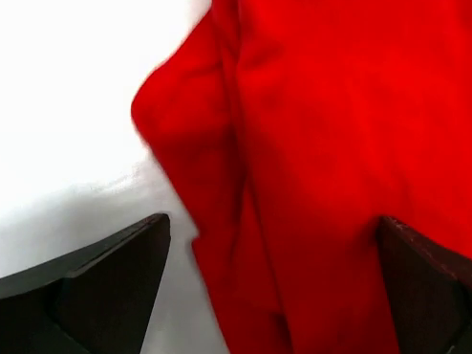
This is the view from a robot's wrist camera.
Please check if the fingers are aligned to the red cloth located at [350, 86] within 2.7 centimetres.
no
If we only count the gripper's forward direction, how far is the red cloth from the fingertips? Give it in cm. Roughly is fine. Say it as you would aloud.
four centimetres
